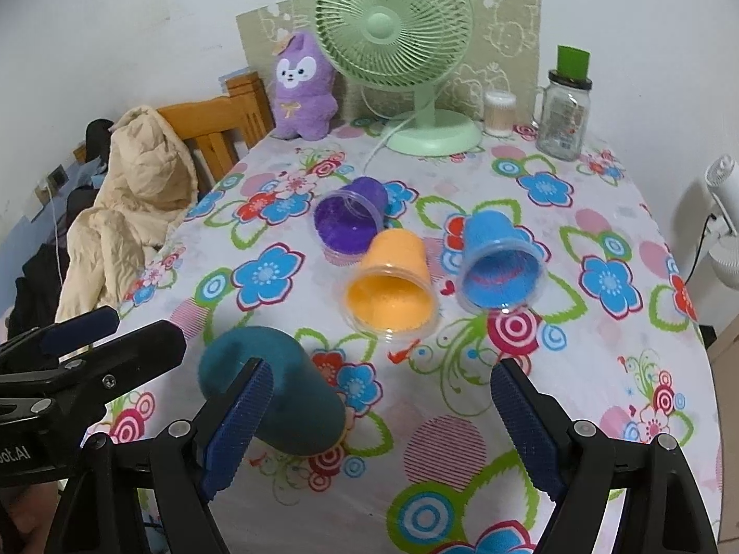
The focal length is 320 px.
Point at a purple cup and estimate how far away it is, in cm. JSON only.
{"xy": [350, 213], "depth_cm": 36.8}
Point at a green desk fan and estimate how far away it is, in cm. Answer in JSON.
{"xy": [393, 15], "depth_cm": 28.5}
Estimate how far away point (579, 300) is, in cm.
27.0
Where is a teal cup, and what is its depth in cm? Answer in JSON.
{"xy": [304, 422], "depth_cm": 16.1}
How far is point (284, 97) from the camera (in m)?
0.515
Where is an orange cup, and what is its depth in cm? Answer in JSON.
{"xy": [390, 297], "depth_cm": 29.5}
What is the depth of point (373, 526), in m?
0.170
